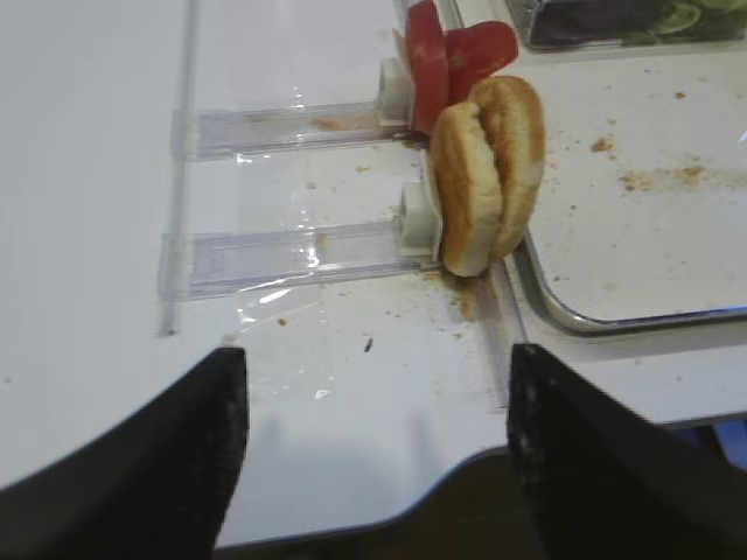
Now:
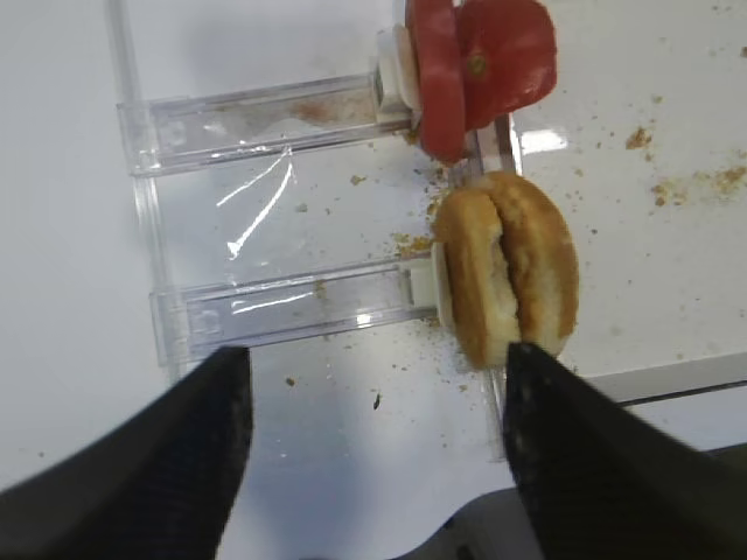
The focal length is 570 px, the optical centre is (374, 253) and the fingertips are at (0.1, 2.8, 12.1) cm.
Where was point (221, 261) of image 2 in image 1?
[233, 221]
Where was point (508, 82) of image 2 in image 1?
[481, 61]
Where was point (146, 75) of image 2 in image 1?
[200, 102]
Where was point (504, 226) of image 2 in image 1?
[482, 107]
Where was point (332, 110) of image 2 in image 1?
[344, 123]
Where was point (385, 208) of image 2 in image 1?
[385, 188]
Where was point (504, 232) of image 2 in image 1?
[482, 110]
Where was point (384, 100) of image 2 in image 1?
[385, 102]
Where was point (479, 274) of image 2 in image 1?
[461, 137]
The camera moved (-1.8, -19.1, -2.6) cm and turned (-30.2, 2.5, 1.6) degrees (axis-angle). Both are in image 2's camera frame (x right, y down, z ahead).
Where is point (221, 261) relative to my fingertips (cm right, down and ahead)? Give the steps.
Same point in image 1: (233, 221)
Lens distortion: small
Without the rotation = (233, 221) rotated by (30.2, -2.5, -1.6) degrees = (169, -120)
Parallax in y = -120 − 261 = -381 px
Pixels from centre = -120 − 253 = -373 px
Depth = (focal length × move down − pixels from centre × move ahead) / parallax = (570 × (-19.1) − (-373) × (-2.6)) / (-381) = (-10887 − 969.8) / (-381) = -11856.8 / (-381) = 31.1 cm
Right of the camera = (x − centre x) × depth / focal length = (221 − 374) × 31.1 / 570 = -8.3 cm
Down from the camera = (y − centre y) × depth / focal length = (261 − 253) × 31.1 / 570 = 0.4 cm
From the fingertips = (right, down, depth) − fingertips = (-8.3, 0.4, 31.1) − (0.1, 2.8, 12.1) = (-8.4, -2.4, 19.0) cm
If I closed now, would that point be between the fingertips? no
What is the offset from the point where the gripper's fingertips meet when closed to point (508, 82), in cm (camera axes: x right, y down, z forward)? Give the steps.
Same point in image 1: (481, 61)
Lens distortion: small
Without the rotation = (481, 61) rotated by (30.2, -2.5, -1.6) degrees = (483, -398)
Parallax in y = -398 − 82 = -480 px
Pixels from centre = -398 − 253 = -651 px
Depth = (focal length × move down − pixels from centre × move ahead) / parallax = (570 × (-19.1) − (-651) × (-2.6)) / (-480) = (-10887 − 1692.6) / (-480) = -12579.6 / (-480) = 26.2 cm
Right of the camera = (x − centre x) × depth / focal length = (508 − 374) × 26.2 / 570 = 6.2 cm
Down from the camera = (y − centre y) × depth / focal length = (82 − 253) × 26.2 / 570 = -7.9 cm
From the fingertips = (right, down, depth) − fingertips = (6.2, -7.9, 26.2) − (0.1, 2.8, 12.1) = (6.1, -10.7, 14.1) cm
If I closed now, would that point be between the fingertips? no
